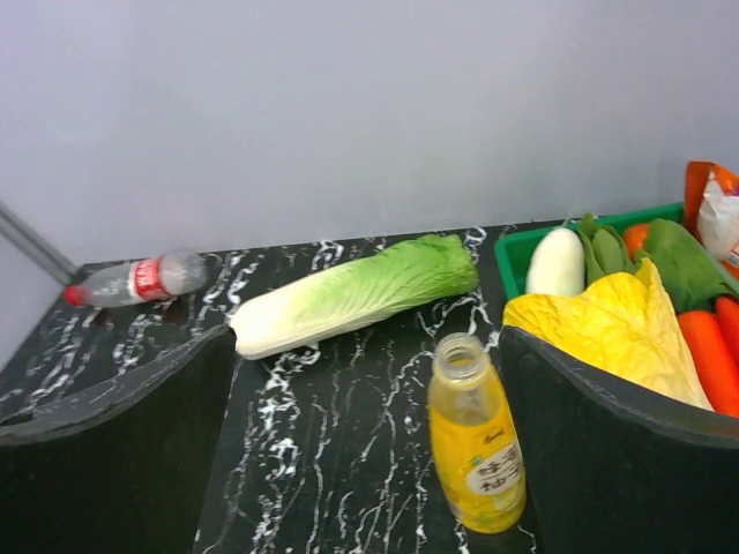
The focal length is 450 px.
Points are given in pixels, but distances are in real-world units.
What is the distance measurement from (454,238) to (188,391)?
1.478 feet

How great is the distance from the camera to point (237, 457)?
49.0cm

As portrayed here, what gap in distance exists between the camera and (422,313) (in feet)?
1.811

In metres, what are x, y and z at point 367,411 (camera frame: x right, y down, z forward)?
(-0.007, 0.139, 0.485)

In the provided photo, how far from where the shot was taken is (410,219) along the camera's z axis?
2.096ft

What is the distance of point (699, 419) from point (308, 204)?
23.88 inches

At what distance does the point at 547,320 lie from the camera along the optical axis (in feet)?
1.069

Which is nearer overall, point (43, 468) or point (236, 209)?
point (43, 468)

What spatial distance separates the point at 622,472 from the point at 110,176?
0.747 metres

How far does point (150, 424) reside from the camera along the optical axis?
93mm

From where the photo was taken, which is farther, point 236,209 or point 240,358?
point 236,209

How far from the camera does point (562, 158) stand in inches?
20.78

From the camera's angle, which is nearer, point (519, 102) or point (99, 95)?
point (519, 102)

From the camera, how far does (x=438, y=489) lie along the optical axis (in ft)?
1.354

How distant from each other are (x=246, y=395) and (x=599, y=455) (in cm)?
50.8

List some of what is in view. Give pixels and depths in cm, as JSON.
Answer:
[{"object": "juice bottle", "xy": [476, 443], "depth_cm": 27.4}]

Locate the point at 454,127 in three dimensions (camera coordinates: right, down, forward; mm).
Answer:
(92, -177, 518)

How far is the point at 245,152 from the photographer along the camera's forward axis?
23.25 inches
